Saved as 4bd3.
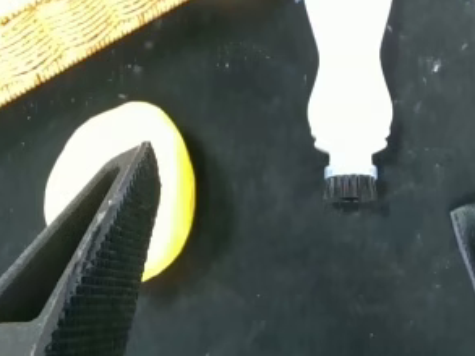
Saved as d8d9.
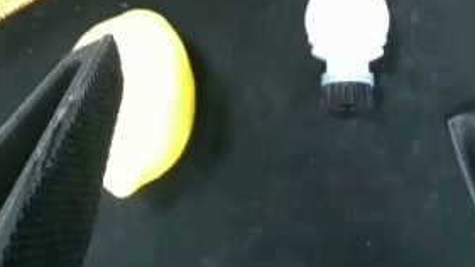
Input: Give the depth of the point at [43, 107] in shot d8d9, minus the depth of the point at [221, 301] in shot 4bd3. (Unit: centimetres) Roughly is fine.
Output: -17 cm
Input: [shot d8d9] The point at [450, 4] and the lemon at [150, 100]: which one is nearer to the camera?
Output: the lemon at [150, 100]
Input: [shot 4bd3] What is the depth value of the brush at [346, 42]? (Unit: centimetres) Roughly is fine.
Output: 27 cm
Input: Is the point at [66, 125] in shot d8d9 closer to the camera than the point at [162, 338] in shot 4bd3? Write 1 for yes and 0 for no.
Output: 1
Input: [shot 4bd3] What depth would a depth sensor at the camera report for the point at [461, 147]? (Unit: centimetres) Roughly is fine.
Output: 28 cm
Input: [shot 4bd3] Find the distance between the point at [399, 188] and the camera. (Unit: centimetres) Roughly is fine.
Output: 28 cm
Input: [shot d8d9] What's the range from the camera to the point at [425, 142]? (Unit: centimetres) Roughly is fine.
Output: 29 cm
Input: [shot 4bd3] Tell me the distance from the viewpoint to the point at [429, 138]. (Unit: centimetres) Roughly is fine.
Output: 28 cm
